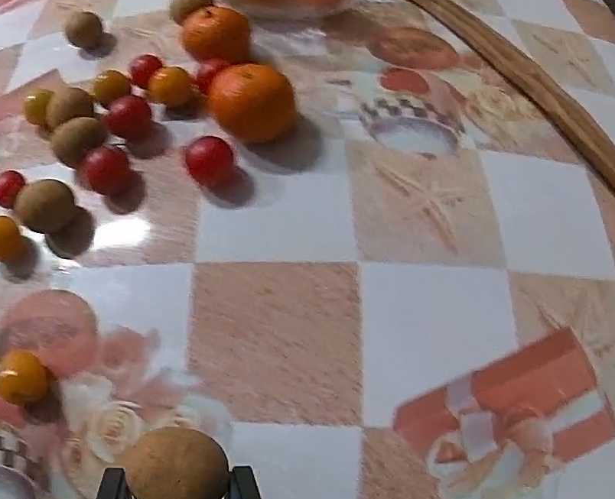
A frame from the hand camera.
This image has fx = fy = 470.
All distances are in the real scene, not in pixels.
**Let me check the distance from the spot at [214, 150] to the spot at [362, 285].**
81 mm

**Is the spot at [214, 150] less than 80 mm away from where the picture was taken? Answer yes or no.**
no

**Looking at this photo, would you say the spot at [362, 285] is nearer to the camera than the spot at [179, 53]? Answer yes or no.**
yes

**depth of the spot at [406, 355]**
172 mm

